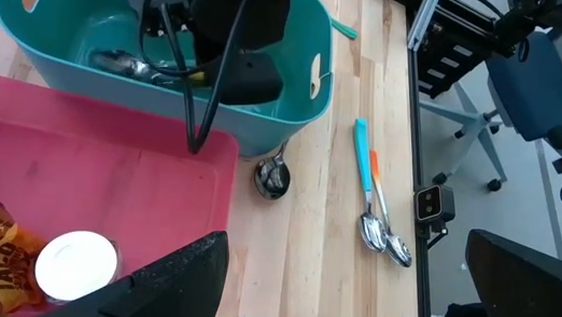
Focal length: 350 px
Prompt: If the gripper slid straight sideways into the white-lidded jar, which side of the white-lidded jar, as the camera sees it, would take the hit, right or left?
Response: right

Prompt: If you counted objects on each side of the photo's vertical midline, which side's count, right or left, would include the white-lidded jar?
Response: left

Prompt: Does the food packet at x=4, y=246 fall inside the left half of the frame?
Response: yes

